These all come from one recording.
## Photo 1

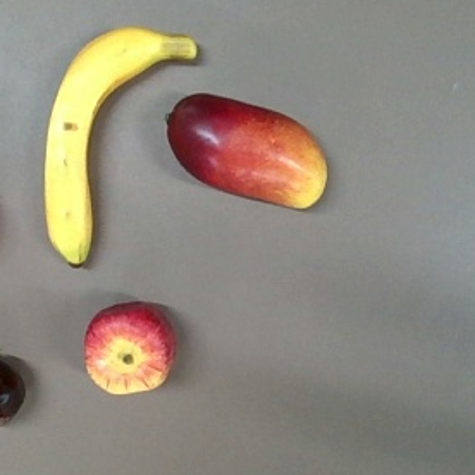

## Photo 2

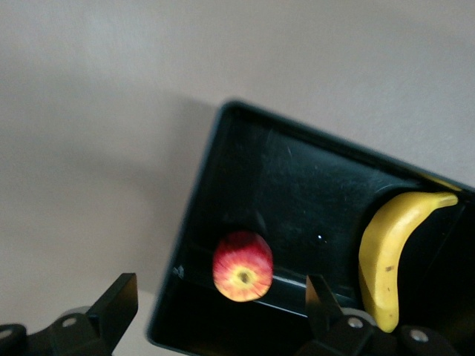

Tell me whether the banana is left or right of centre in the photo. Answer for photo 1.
left
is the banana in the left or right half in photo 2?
right
